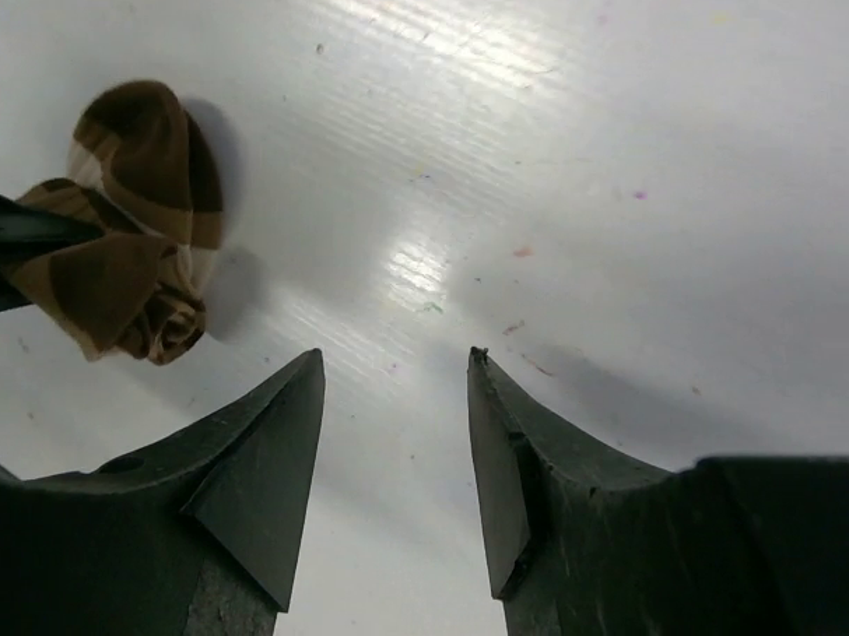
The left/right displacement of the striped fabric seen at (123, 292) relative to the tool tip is 95 mm to the left.
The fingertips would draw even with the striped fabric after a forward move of 40 mm.
